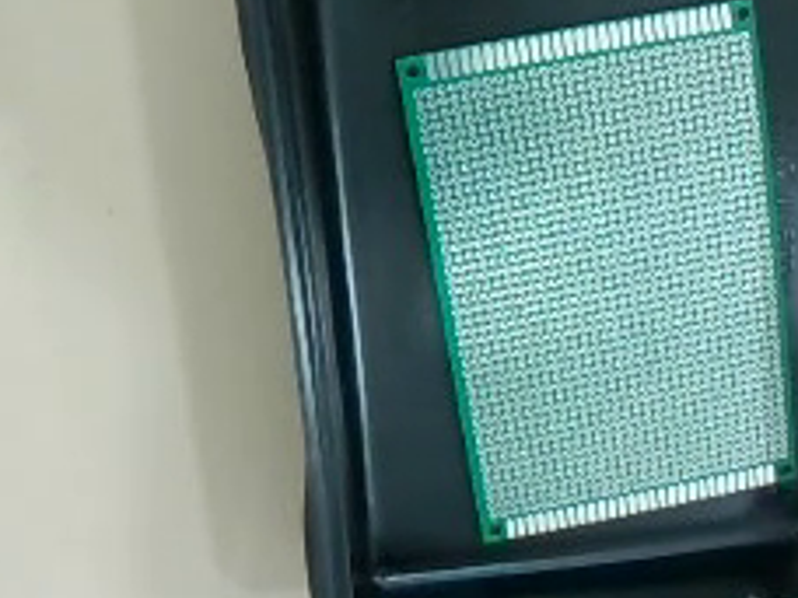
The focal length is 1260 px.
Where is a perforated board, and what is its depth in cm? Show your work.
Position in the image: (600, 271)
Edge pixels: (441, 302), (779, 241)
Size in the image = √((779 − 441)² + (302 − 241)²) = 343 px
True size ≈ 8.0 cm
Depth = focal length × true size ÷ size in the image = 1260 × 8.0 ÷ 343 = 29.4 cm
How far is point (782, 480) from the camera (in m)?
0.301
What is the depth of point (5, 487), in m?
0.294
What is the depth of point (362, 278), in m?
0.280
